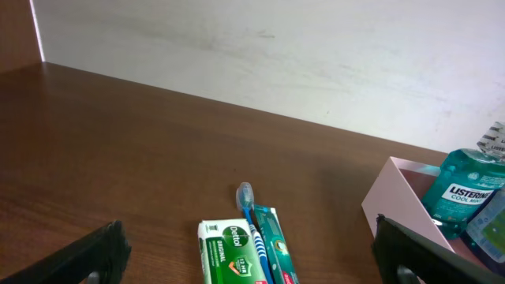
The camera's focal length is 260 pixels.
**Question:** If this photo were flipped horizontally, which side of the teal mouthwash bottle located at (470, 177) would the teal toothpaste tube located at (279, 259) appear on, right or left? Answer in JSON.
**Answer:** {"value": "right"}

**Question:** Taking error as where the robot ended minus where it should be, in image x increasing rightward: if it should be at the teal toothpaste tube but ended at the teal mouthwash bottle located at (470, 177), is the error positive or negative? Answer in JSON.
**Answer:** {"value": "positive"}

